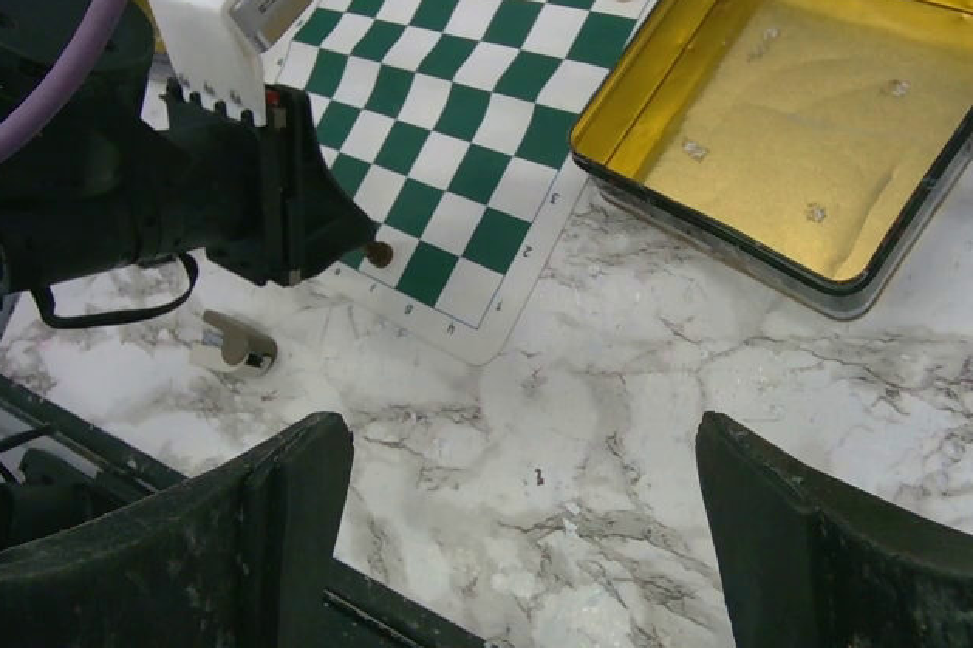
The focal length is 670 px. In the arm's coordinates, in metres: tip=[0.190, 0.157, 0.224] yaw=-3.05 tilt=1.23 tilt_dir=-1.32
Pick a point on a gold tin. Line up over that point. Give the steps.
Gold tin: pixel (792, 113)
Going straight down, the gripper lands at: (710, 503)
Gap right in the image ≈ 0.065 m
Gap up in the image ≈ 0.201 m
Image right, in the arm's axes = (cos(yaw), sin(yaw)) = (cos(-3.05), sin(-3.05)) = (-0.996, -0.091)
Image up, in the arm's axes = (-sin(yaw), cos(yaw)) = (0.091, -0.996)
Move = gap right × image right + gap up × image up = 0.065 × (-0.996, -0.091) + 0.201 × (0.091, -0.996) = (-0.046, -0.206) m
Target = tip + move = (0.190, 0.157) + (-0.046, -0.206) = (0.144, -0.049) m
Distance to move = √((-0.046)² + (-0.206)²) = 0.211 m
Already lined up (within 0.02 m)? 0.211 ≥ 0.02, so no
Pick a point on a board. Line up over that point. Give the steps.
Board: pixel (450, 64)
Going straight down, the gripper lands at: (710, 503)
Gap right in the image ≈ -0.153 m
Gap up in the image ≈ 0.311 m
Image right, in the arm's axes = (cos(yaw), sin(yaw)) = (cos(-3.05), sin(-3.05)) = (-0.996, -0.091)
Image up, in the arm's axes = (-sin(yaw), cos(yaw)) = (0.091, -0.996)
Move = gap right × image right + gap up × image up = -0.153 × (-0.996, -0.091) + 0.311 × (0.091, -0.996) = (0.181, -0.296) m
Target = tip + move = (0.190, 0.157) + (0.181, -0.296) = (0.371, -0.139) m
Distance to move = √(0.181² + (-0.296)²) = 0.347 m
Already lined up (within 0.02 m)? 0.347 ≥ 0.02, so no
